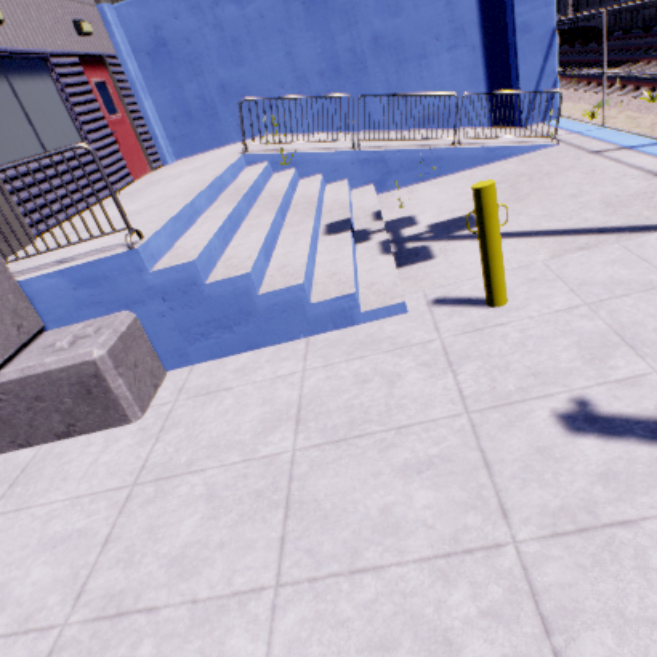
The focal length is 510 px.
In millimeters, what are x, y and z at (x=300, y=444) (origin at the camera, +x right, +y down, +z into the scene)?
(-216, 948, 4010)

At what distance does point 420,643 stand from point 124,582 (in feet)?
6.54

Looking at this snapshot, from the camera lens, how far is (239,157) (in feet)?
35.9

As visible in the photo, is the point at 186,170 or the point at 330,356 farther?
the point at 186,170

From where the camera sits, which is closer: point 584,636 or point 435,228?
point 584,636

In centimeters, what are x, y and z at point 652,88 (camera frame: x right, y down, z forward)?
(784, -564, 1282)

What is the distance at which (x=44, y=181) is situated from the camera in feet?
29.3

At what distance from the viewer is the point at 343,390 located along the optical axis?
456 centimetres

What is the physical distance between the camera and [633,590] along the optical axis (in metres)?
2.23

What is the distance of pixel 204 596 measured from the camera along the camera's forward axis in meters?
2.91

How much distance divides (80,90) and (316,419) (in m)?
9.92

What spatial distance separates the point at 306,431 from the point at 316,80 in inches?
473

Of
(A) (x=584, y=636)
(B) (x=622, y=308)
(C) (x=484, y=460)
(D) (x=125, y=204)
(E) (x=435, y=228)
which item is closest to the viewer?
(A) (x=584, y=636)

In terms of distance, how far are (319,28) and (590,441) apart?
42.9 ft

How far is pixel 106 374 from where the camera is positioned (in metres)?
4.88

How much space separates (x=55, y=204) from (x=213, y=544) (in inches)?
302

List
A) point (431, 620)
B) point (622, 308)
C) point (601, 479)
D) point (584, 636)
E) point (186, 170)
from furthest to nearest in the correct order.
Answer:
point (186, 170) > point (622, 308) > point (601, 479) > point (431, 620) > point (584, 636)

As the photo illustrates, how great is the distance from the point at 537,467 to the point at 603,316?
2.00 meters

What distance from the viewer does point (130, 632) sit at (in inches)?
111

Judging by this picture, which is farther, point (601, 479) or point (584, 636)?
point (601, 479)

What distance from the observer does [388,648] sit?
2314 millimetres

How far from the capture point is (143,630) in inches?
111

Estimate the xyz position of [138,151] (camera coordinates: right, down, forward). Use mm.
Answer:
(-4559, -4157, 13286)
